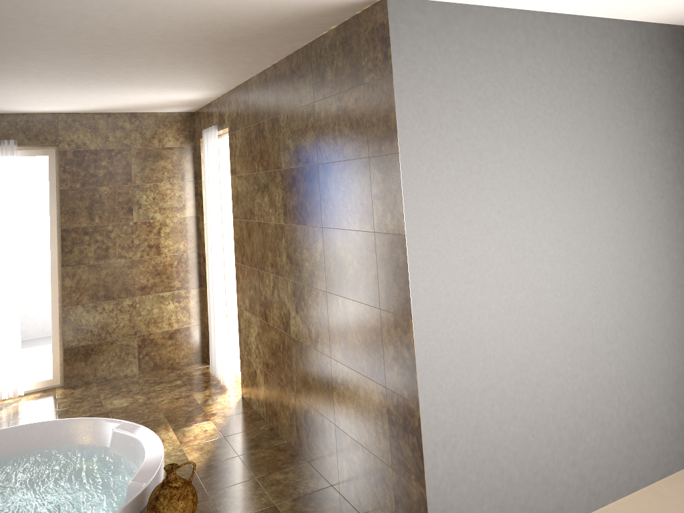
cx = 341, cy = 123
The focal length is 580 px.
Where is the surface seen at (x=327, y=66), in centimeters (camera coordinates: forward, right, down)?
(317, -8, -31)

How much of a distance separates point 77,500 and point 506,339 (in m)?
2.44

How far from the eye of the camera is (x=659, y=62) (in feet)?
11.4

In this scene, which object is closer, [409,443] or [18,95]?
[409,443]

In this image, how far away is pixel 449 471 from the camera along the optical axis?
97.3 inches

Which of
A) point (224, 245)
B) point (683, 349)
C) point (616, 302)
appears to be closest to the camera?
point (616, 302)

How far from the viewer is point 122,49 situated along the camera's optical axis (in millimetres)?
3233

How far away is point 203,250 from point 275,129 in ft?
7.87

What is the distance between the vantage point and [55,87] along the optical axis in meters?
4.18

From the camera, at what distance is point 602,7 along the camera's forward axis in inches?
121

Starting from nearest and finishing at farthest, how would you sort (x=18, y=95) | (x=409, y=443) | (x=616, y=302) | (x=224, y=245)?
(x=409, y=443) < (x=616, y=302) < (x=18, y=95) < (x=224, y=245)

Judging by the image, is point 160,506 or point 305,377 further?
point 305,377

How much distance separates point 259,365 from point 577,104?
2917 mm

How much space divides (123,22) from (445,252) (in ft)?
6.04

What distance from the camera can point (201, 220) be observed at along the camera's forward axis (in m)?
5.80

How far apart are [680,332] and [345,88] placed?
2346 mm

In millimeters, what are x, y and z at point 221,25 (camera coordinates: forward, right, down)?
(2896, -605, -495)

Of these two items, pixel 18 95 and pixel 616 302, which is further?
pixel 18 95

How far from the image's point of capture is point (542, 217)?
288cm

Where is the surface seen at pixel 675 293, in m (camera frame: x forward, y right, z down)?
(3.28, 1.89, 0.96)

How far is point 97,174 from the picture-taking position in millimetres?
5498

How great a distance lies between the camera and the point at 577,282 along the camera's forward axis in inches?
116

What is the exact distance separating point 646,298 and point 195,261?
13.6 feet
